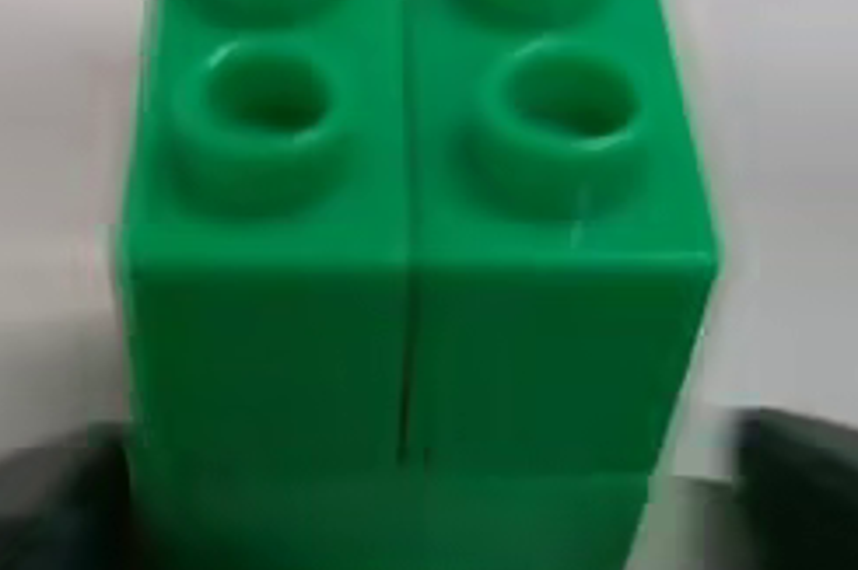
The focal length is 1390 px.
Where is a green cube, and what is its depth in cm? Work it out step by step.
Location: (267, 190)
Opposite edges: (131, 174), (407, 174)
Apparent size = 407 - 131 = 276 px
Actual size ≈ 1.6 cm
Distance = focal length × actual size / apparent size = 1390 × 1.6 / 276 = 8.1 cm
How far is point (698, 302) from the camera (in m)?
0.077
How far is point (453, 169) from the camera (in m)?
0.080
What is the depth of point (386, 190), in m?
0.079
